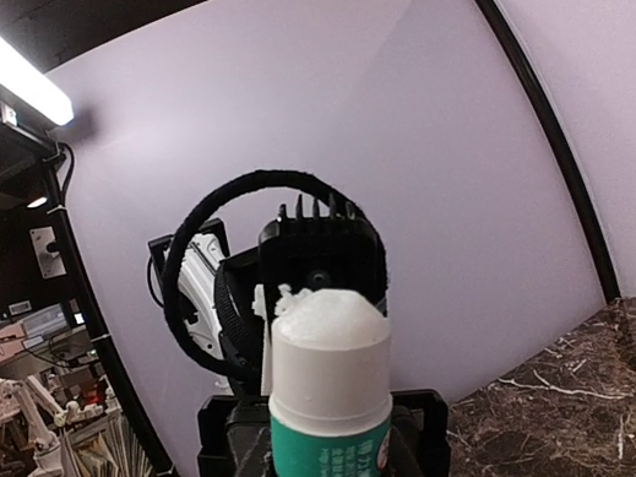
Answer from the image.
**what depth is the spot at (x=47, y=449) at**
956 mm

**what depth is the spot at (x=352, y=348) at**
64 mm

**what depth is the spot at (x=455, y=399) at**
751 mm

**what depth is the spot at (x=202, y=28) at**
759 mm

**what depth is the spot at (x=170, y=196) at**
730 mm

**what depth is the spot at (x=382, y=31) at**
803 mm

